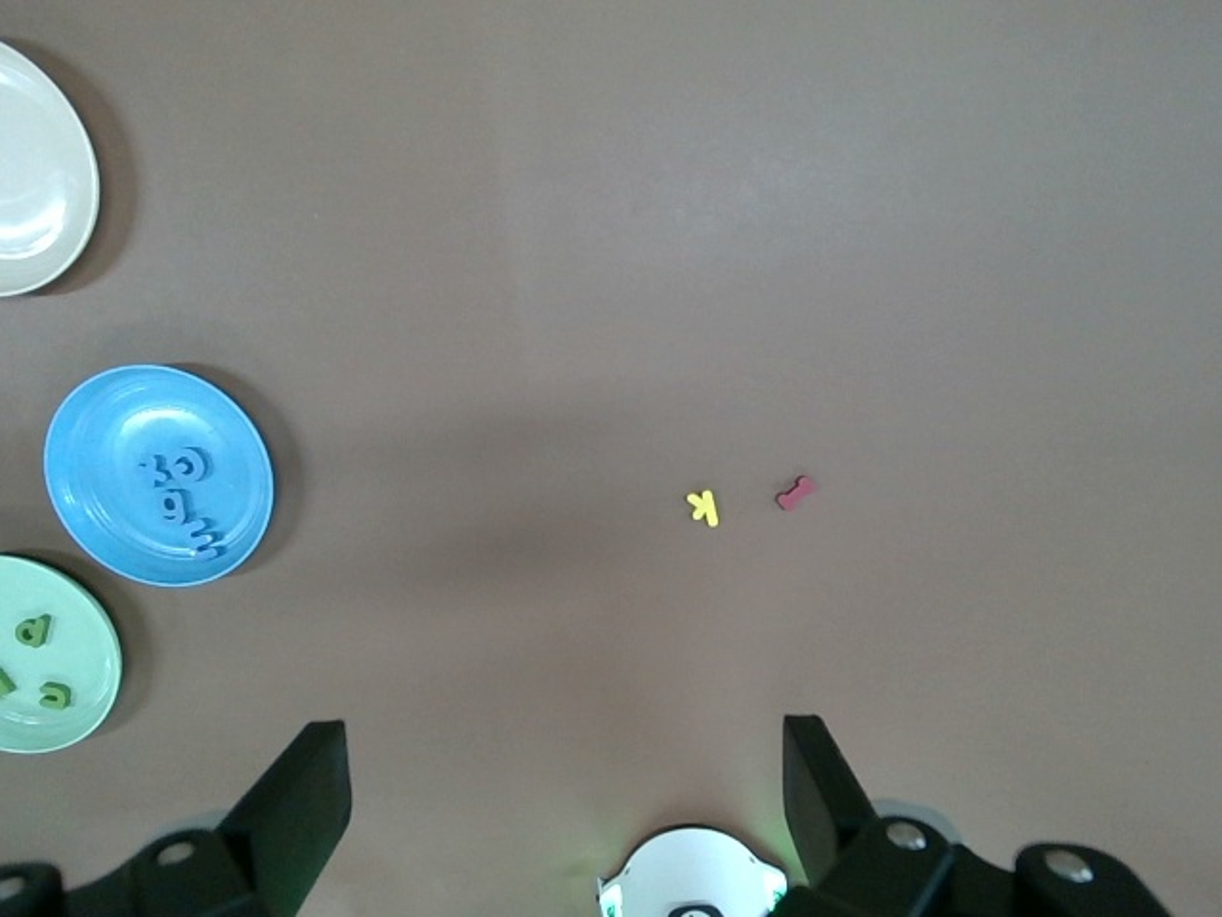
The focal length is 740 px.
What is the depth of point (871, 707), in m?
0.703
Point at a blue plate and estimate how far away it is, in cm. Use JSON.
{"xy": [155, 463], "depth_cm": 64.6}
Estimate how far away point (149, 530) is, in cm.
66.0
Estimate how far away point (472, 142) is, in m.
0.592
